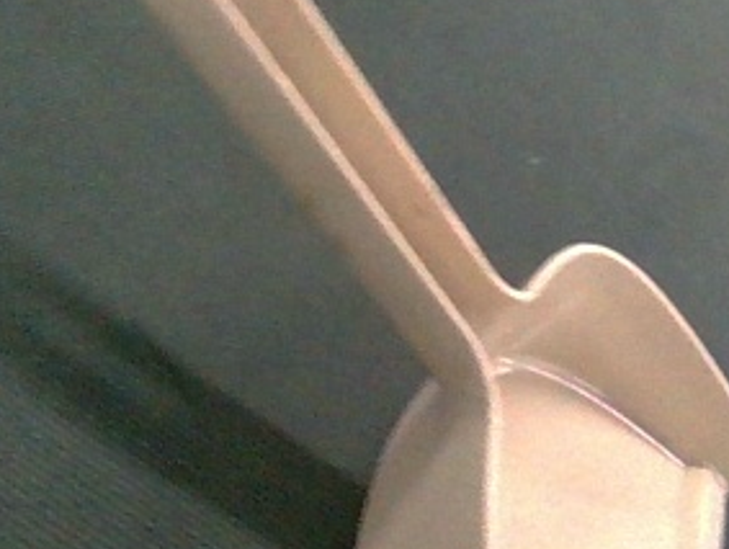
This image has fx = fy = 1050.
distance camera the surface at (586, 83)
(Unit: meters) Depth: 0.56 meters.
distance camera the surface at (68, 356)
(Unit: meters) Depth: 0.26 meters.
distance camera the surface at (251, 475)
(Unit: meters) Depth: 0.27 meters.
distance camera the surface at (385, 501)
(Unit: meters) Depth: 0.25 meters.
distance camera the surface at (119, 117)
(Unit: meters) Depth: 0.31 meters.
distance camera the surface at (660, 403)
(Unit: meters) Depth: 0.39 meters.
